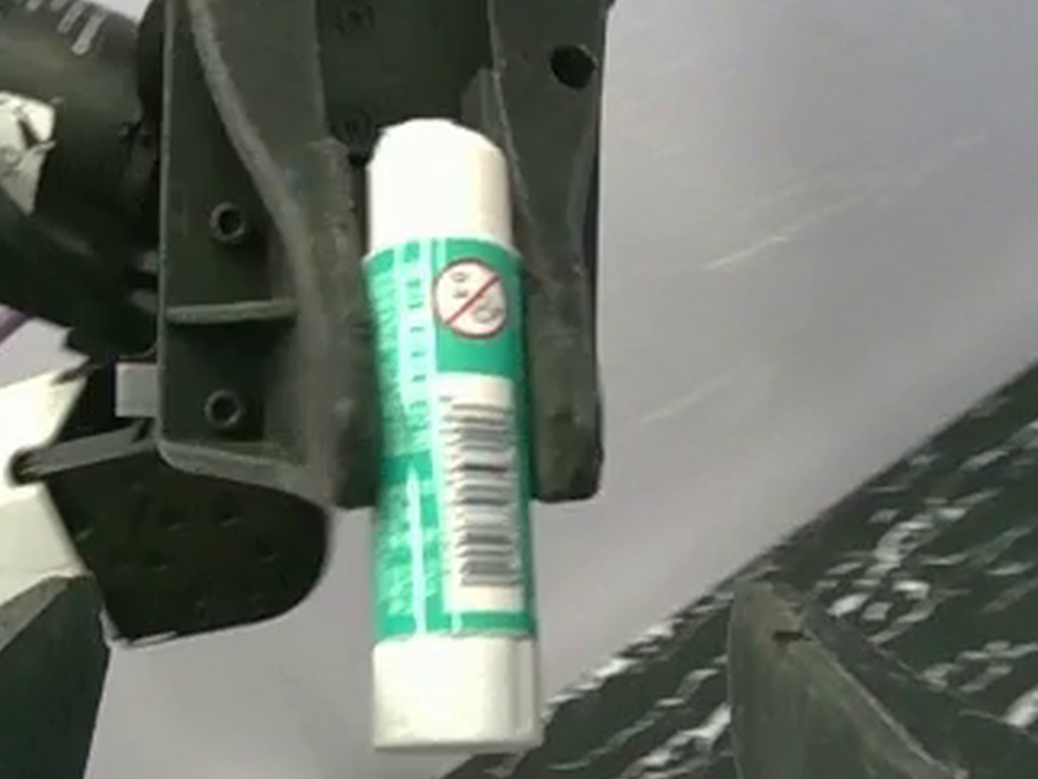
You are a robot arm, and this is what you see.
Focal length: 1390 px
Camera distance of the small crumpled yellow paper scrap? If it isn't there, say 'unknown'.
unknown

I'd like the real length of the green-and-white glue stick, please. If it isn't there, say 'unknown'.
76 millimetres

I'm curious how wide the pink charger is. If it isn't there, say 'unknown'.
unknown

